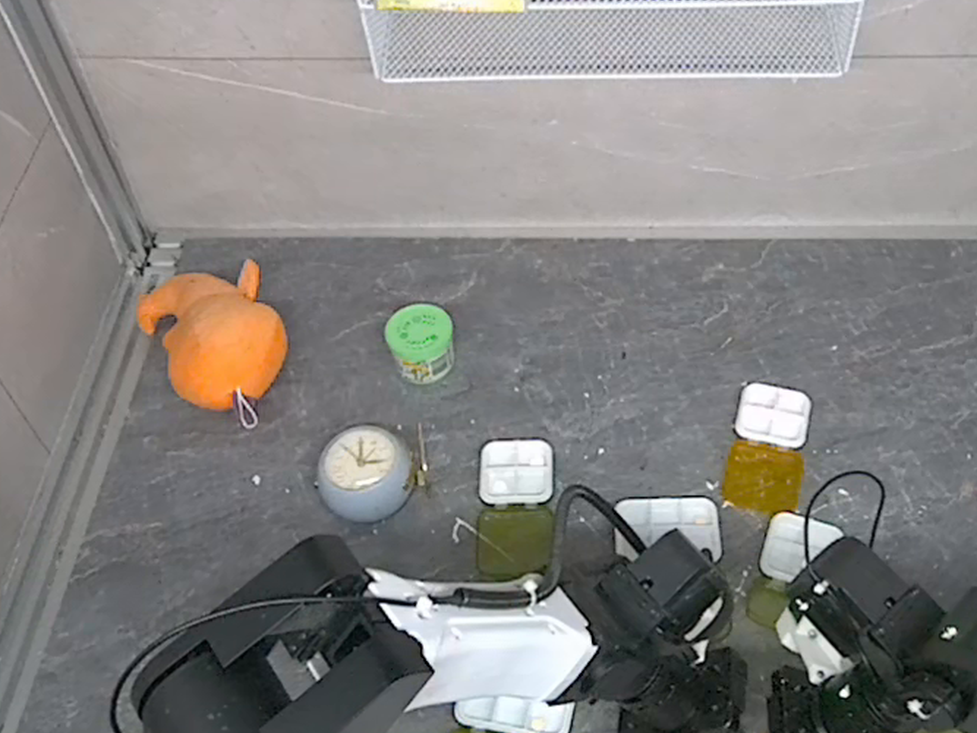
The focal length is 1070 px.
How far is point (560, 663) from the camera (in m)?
0.644
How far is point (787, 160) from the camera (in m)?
1.193
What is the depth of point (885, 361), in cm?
112.0
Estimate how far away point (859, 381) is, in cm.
110.3
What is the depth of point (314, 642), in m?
0.535
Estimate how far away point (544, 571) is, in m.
0.684
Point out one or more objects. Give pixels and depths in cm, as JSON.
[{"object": "amber pillbox at back", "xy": [763, 466], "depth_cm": 104.0}, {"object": "orange plush toy", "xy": [224, 343], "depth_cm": 103.0}, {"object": "green lidded round jar", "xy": [419, 336], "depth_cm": 107.8}]
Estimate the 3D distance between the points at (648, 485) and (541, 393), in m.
0.151
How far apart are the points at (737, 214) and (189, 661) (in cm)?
87.5
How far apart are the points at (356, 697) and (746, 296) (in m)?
0.780
